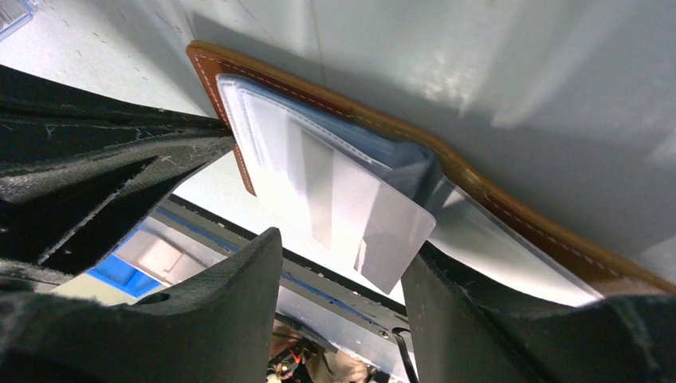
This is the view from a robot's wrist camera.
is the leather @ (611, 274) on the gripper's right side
yes

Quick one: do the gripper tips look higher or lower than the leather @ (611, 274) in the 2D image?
higher

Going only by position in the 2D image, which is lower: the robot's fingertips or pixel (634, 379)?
pixel (634, 379)

